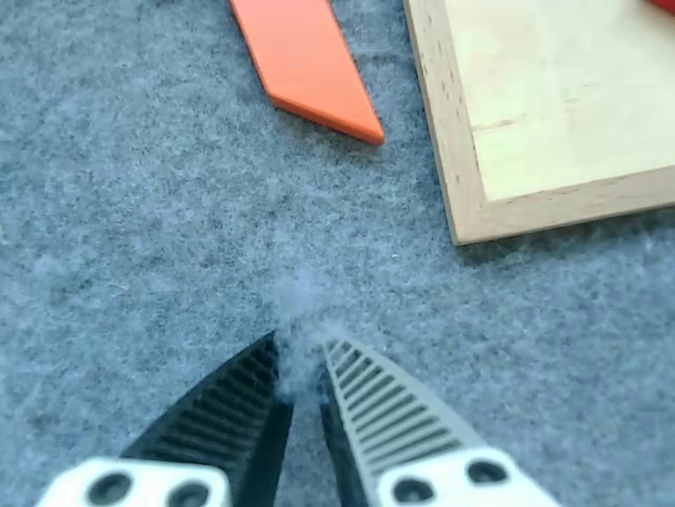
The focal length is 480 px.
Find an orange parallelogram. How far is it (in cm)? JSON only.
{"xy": [308, 71], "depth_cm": 12.8}
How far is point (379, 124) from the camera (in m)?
0.126
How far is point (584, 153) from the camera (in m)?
0.125
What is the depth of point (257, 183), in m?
0.137
